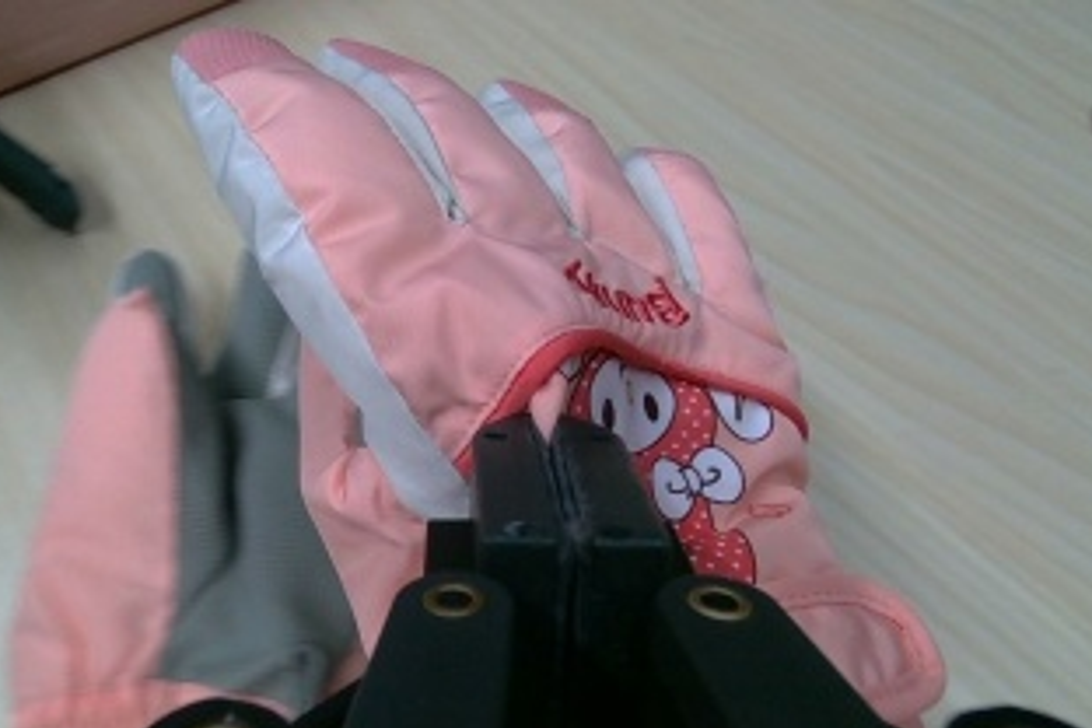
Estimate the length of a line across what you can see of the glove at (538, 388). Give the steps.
Physical size ≈ 10.0 cm
Endpoints: (307, 497), (760, 285)
Size in pixels = √((760 − 307)² + (497 − 285)²) = 500 px
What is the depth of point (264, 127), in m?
0.120
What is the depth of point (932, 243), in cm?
26.2
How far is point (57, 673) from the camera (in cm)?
20.0
